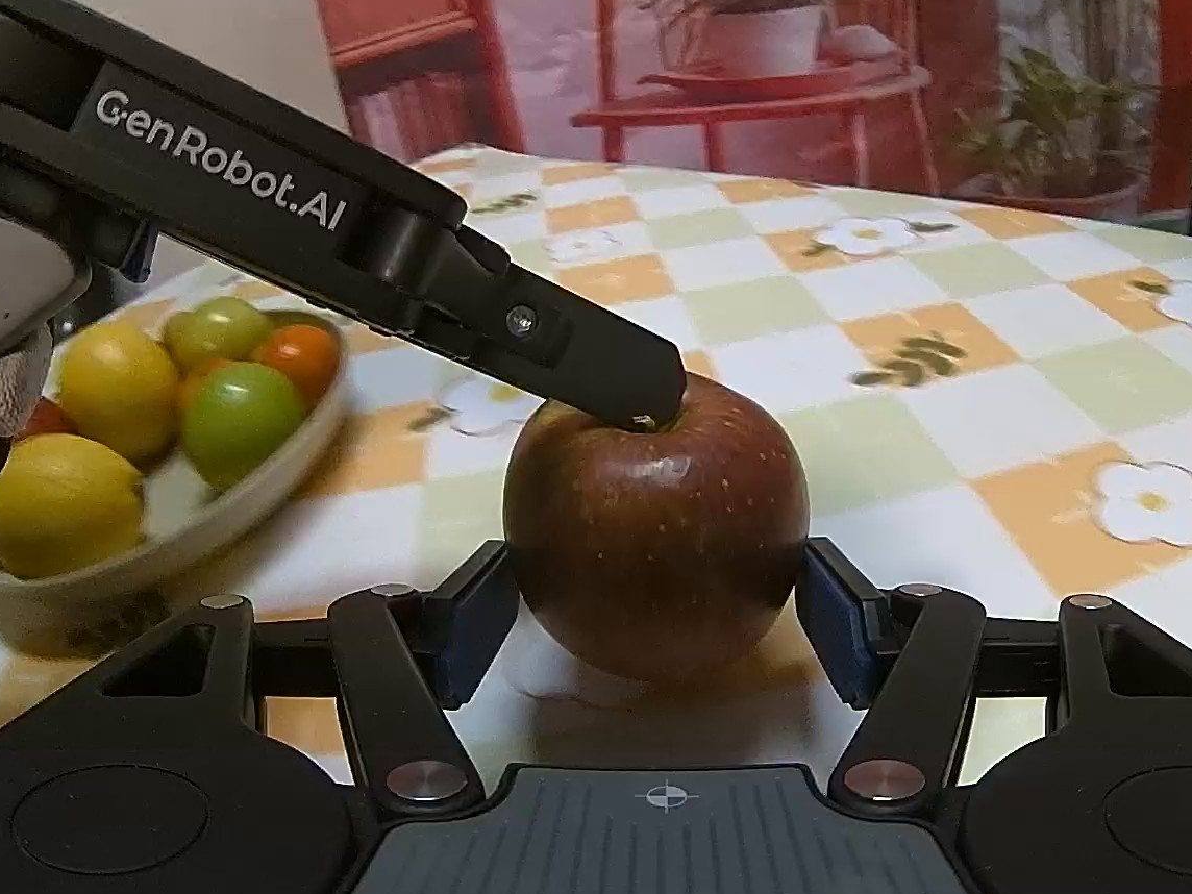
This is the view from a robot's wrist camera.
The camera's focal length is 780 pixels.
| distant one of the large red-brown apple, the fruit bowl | the fruit bowl |
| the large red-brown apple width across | 0.051 m |
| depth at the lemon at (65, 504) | 0.194 m |
